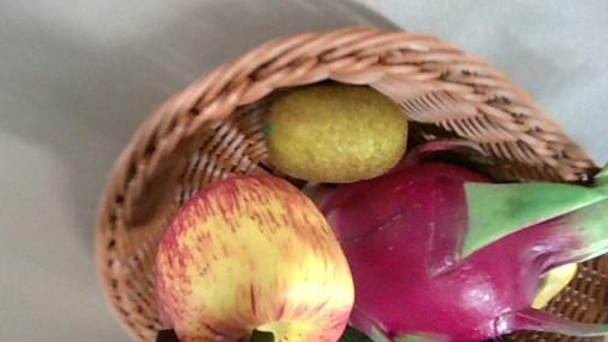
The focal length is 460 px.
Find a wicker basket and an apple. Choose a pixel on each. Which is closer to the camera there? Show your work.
Wicker basket: at (225, 113), depth ≈ 19.1 cm
Apple: at (249, 256), depth ≈ 14.3 cm
Comparison: 14.3 < 19.1
Closer: apple
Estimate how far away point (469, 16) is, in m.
0.243
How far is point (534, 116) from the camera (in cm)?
19.8
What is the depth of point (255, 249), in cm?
14.4
